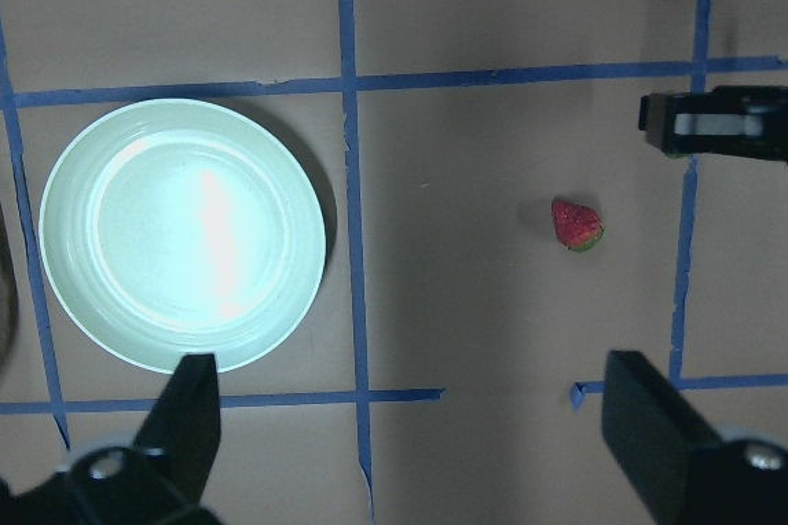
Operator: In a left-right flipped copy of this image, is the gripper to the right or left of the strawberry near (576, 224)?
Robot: right
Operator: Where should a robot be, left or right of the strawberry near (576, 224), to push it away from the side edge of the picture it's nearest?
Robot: right
